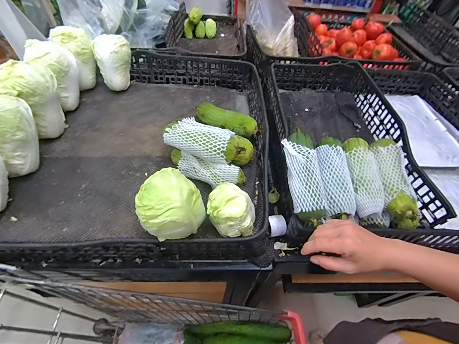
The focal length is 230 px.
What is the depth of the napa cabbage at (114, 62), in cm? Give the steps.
Endpoints: (108, 34), (120, 91)
True size: about 19.7 cm
Size in pixels = sqrt((120 - 108)^2 + (91 - 34)^2) = 58 px
Distance = focal length * true size / size in pixels = 230 * 19.7 / 58 = 78.1 cm
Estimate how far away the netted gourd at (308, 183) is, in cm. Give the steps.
Endpoints: (297, 129), (316, 226)
True size: about 23.4 cm
Size in pixels = sqrt((316 - 297)^2 + (226 - 129)^2) = 99 px
Distance = focal length * true size / size in pixels = 230 * 23.4 / 99 = 54.4 cm
